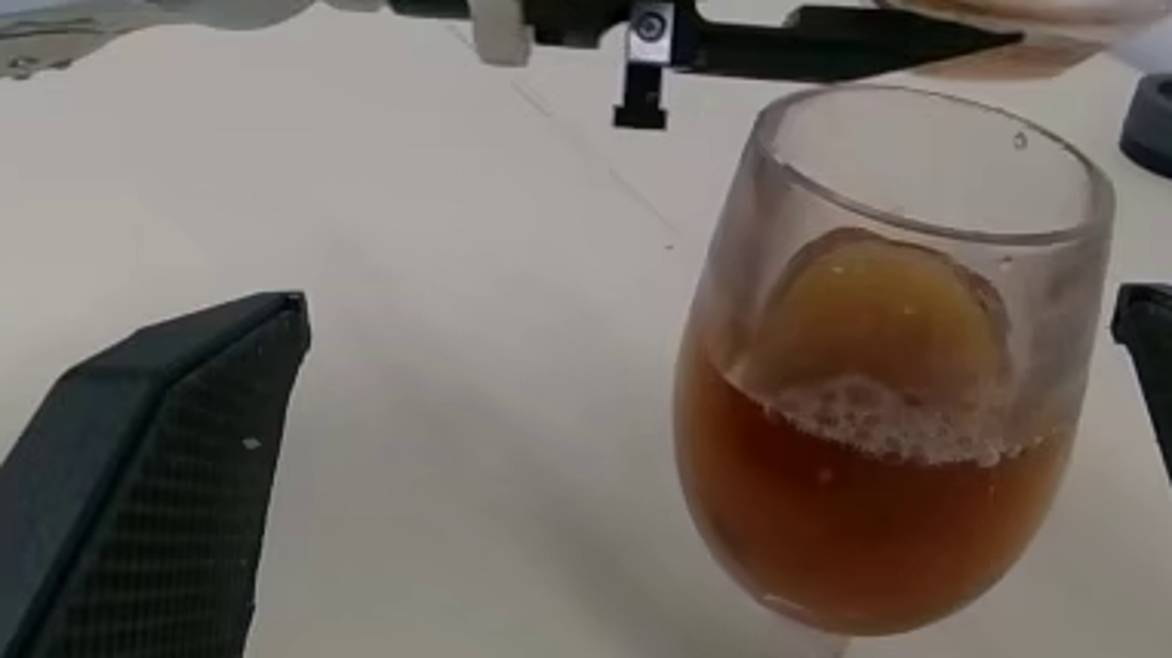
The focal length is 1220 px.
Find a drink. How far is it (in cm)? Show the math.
Pixel: (865, 478)
Endpoints: (694, 507), (1009, 374)
Span in pixels = sqrt((1009 - 694)^2 + (507 - 374)^2) = 342 px
Actual span: about 6.4 cm
Distance = focal length * actual span / span in pixels = 1220 * 6.4 / 342 = 22.8 cm
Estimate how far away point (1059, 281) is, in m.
0.205
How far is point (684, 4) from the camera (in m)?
0.235
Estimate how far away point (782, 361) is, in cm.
20.9
